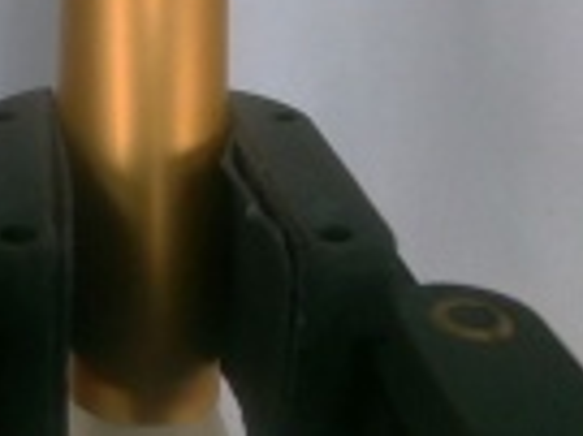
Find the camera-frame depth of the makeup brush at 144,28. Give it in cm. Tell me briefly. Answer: About 7.7 centimeters from the camera.
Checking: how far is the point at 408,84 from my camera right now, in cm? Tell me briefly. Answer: 18.1 centimeters or so.
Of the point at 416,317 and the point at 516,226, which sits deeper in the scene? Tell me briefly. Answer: The point at 516,226 is farther.
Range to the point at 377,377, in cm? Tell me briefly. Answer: The point at 377,377 sits about 7.7 centimeters away.
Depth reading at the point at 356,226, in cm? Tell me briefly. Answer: 8.0 centimeters from the camera.
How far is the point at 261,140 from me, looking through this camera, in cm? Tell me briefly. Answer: Somewhere near 9.1 centimeters.
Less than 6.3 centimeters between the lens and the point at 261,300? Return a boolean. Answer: False
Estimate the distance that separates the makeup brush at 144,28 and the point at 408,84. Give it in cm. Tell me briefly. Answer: Straight line: 10.9 centimeters.
